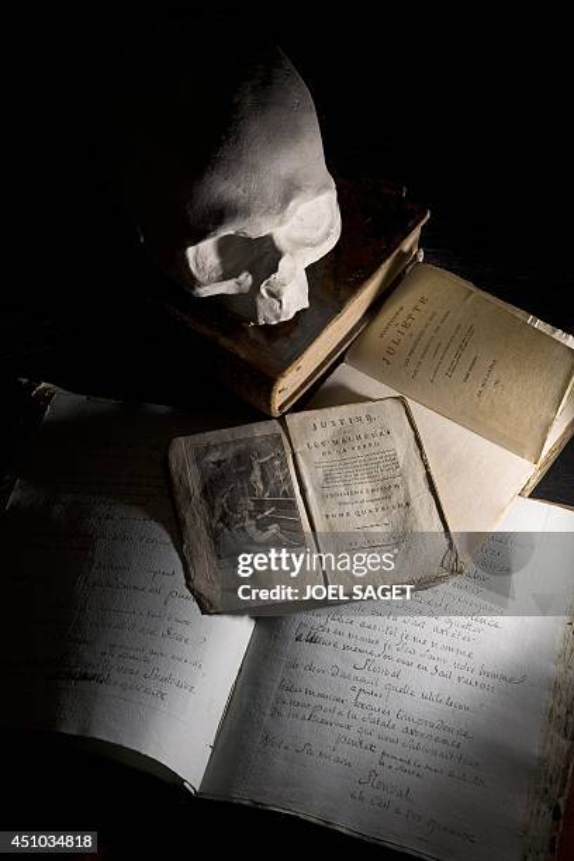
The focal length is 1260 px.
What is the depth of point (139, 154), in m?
0.719
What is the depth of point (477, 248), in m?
0.910
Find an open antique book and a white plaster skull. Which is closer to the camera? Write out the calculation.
Open antique book: at (310, 507), depth ≈ 80.3 cm
White plaster skull: at (222, 168), depth ≈ 69.5 cm
Compare the depths: 69.5 < 80.3
Answer: white plaster skull
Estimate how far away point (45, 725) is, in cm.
75.4
